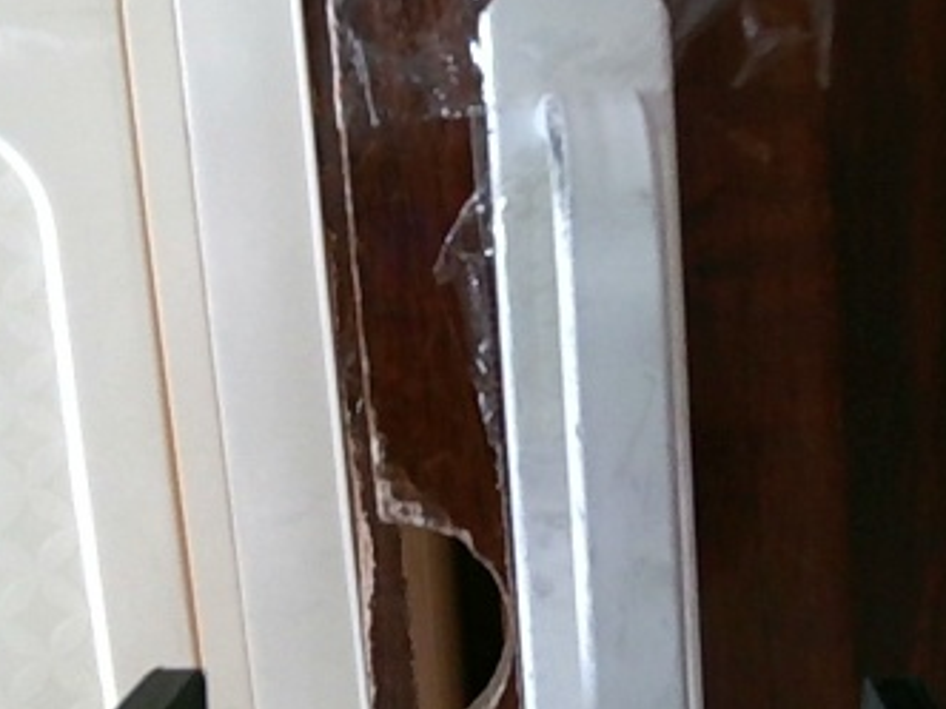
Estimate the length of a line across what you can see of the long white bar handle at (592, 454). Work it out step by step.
Real size ~ 2.5 cm
Opposite edges: (504, 459), (689, 450)
Apparent size = sqrt((689 - 504)**2 + (459 - 450)**2) = 185 px
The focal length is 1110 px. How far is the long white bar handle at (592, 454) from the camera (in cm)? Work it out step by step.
Depth = focal length * real size / apparent size = 1110 * 2.5 / 185 = 15.0 cm
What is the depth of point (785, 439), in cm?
17.6
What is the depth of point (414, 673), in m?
0.272
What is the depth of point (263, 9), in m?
0.252
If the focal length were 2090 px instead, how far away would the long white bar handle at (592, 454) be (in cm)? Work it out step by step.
Depth = focal length * real size / apparent size = 2090 * 2.5 / 185 = 28.2 cm
